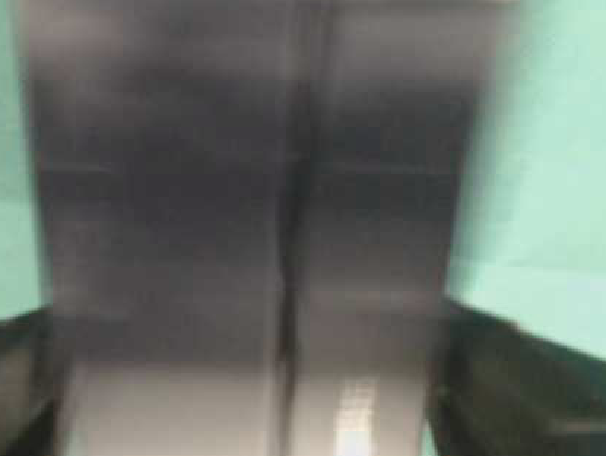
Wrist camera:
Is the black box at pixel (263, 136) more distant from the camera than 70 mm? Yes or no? Yes.
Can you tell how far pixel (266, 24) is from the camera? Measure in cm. 9.5 cm.
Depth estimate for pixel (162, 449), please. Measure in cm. 12.8 cm.
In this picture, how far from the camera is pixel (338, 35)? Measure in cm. 9.6 cm.
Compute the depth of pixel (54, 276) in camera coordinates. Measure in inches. 4.4 in.
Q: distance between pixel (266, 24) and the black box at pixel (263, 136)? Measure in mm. 13 mm.
